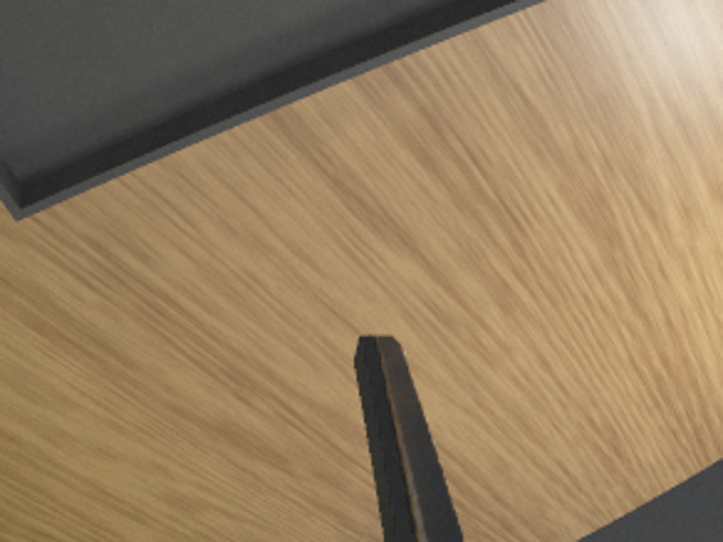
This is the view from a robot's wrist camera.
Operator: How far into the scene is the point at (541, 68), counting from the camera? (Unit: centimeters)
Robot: It's about 45.9 centimeters away.
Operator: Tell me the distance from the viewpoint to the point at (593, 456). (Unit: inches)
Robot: Depth: 29.4 inches.
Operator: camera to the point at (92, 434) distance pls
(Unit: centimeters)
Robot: It's about 57.0 centimeters away.
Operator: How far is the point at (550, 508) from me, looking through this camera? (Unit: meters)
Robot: The camera is 0.793 meters from the point at (550, 508).
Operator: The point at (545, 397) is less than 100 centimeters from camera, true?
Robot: yes
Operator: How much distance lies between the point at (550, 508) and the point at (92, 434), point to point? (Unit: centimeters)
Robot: They're about 43.8 centimeters apart.
